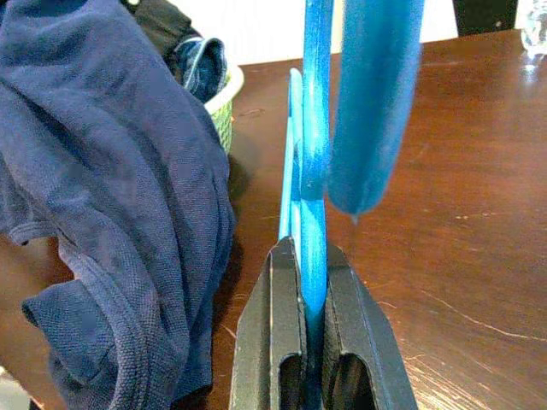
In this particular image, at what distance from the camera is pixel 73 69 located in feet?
0.683

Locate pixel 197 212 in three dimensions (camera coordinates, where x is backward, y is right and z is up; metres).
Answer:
(-0.197, -0.043, -0.006)

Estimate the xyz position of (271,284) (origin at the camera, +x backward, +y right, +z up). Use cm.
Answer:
(-8.0, 0.0, -1.9)

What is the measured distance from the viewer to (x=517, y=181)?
9.42 inches

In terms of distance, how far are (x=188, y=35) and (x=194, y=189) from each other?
181mm

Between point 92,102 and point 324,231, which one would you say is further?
point 92,102

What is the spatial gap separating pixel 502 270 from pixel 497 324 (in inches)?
1.37

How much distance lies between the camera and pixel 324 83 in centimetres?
9.0

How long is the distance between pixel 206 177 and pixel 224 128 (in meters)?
0.125

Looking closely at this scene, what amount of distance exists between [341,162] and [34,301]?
6.07 inches

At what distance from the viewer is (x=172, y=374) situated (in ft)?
0.512

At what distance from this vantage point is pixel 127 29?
221 mm

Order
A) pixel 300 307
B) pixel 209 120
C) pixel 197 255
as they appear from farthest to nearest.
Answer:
pixel 209 120, pixel 197 255, pixel 300 307

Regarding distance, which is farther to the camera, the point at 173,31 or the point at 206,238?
the point at 173,31

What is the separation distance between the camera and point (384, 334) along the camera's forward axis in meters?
0.070

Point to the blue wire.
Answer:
[315, 171]

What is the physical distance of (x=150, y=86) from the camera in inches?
8.37

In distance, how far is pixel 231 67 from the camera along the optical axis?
1.070ft
